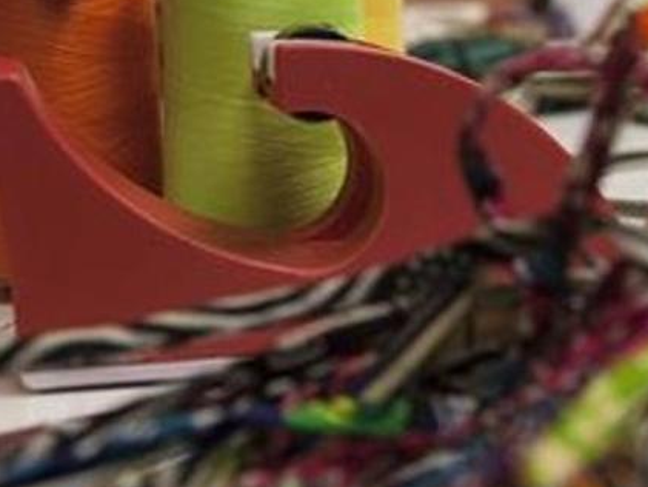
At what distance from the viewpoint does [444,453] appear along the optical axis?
0.29 m

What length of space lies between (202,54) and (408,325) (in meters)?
0.17

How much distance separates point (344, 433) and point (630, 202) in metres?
0.28

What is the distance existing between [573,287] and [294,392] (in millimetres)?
70

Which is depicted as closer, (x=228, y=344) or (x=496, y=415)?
(x=496, y=415)

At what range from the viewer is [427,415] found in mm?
317

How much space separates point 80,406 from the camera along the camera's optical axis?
0.41 metres

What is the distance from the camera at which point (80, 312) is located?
0.43 m

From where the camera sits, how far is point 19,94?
41 centimetres

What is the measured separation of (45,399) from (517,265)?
16cm

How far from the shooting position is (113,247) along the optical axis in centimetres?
42

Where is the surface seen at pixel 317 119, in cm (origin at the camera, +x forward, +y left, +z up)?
(44, 0, 4)

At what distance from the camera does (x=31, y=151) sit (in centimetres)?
41

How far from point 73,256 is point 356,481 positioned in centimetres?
16

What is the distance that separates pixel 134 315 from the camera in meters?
0.42

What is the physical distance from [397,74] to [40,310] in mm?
129

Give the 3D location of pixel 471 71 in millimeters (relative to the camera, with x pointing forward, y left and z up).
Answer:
(842, -91, 105)

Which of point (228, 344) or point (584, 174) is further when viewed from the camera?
point (228, 344)

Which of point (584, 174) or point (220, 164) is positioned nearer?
point (584, 174)

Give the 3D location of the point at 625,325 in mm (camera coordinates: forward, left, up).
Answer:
(279, -61, -17)

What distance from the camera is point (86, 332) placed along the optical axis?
0.33 m
